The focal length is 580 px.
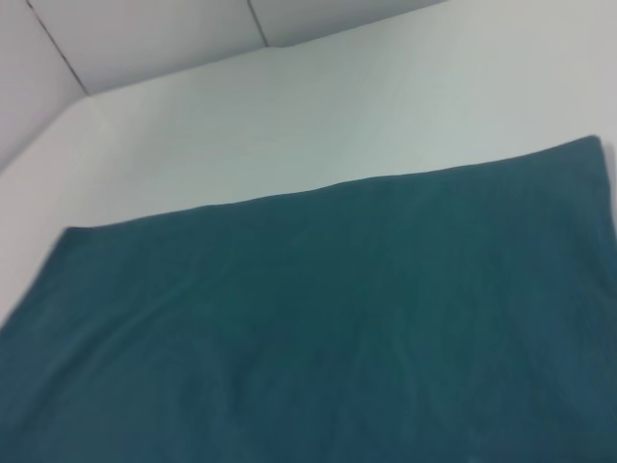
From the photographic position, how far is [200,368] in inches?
15.77

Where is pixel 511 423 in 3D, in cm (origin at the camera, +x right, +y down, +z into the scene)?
(9.7, 9.4, 29.1)

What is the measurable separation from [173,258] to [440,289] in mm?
251

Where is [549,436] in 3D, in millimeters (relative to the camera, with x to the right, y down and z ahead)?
(112, 96, 280)

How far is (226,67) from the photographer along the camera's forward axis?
2.878ft

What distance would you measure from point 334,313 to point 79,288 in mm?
268

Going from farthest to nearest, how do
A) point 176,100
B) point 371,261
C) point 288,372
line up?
point 176,100 > point 371,261 > point 288,372

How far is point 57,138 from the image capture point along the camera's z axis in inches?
35.40

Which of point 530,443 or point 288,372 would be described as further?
point 288,372

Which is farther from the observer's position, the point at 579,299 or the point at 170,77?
the point at 170,77

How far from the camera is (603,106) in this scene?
46.8 centimetres

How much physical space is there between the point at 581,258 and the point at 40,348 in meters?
0.415

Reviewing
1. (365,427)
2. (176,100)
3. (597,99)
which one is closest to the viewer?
(365,427)

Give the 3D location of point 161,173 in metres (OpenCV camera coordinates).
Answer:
(-0.176, -0.070, 0.672)

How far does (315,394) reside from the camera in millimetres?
348

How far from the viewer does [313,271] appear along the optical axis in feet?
1.438

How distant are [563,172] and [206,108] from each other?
1.618 feet

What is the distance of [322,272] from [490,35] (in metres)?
0.367

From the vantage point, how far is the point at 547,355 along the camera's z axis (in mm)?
315

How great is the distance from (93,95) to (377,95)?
1.942ft

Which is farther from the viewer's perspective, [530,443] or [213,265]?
[213,265]

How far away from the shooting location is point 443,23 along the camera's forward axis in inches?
27.74

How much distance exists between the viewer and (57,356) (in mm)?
468
